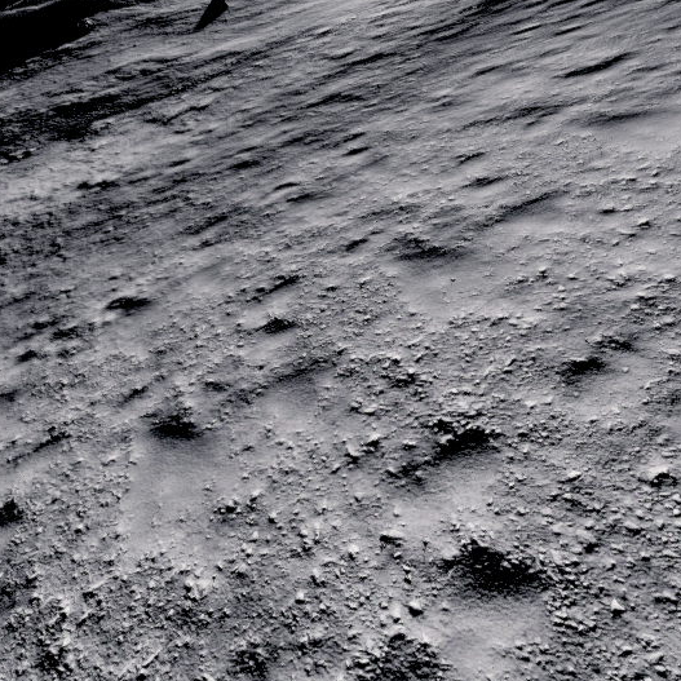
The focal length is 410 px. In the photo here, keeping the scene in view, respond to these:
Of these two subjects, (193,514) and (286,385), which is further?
(286,385)

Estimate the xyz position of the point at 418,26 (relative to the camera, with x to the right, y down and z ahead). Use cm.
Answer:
(314, -1263, 1642)

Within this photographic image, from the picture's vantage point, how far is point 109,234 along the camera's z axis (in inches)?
461

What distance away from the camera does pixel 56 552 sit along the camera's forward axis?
4.69 meters

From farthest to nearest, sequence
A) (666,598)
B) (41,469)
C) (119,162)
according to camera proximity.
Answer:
(119,162) → (41,469) → (666,598)

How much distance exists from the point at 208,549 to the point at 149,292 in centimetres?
595

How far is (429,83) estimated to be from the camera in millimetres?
11317

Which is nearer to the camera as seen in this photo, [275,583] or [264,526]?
[275,583]

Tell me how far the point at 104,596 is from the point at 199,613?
1.16 metres

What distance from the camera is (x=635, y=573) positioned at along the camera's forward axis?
2665mm

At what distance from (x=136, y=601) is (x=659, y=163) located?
26.2 feet

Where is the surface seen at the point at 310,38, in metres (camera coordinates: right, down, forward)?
(-1.53, -15.90, 21.72)

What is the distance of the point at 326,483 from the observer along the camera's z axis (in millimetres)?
3995

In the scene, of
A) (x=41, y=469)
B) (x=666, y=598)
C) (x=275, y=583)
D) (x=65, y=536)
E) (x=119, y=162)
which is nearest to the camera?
(x=666, y=598)

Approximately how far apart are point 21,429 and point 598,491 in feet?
25.6

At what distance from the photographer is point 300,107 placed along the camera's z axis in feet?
46.4

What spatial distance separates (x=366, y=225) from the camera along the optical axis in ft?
23.5

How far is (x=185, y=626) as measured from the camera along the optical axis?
3579mm

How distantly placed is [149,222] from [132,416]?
7.22 meters

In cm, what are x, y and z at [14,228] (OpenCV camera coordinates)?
(-1145, -396, 1506)

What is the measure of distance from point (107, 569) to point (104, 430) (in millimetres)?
2123

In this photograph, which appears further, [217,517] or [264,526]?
[217,517]

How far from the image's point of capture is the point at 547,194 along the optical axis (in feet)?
19.2
